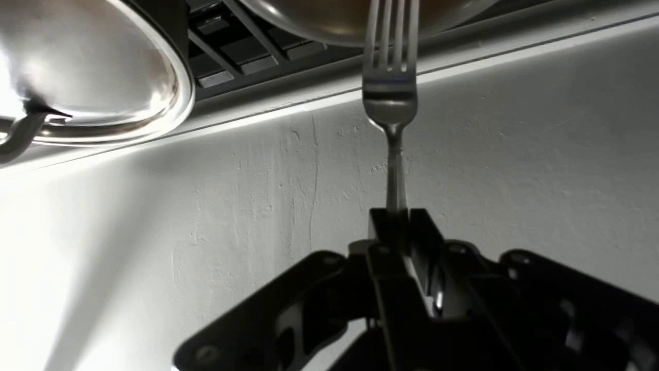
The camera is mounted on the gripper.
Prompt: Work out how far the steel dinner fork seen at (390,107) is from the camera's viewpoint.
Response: Roughly 176 mm.

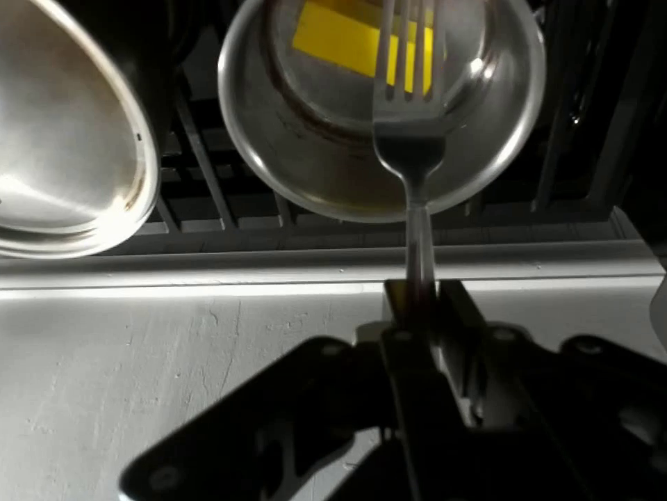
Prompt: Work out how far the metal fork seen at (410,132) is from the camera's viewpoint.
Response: Roughly 179 mm.

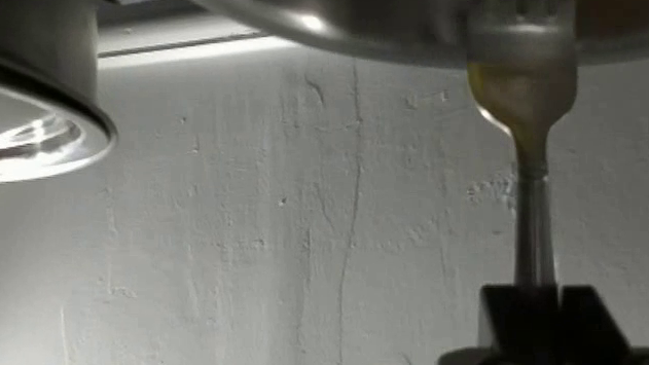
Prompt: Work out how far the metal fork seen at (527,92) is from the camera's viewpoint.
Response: Roughly 173 mm.

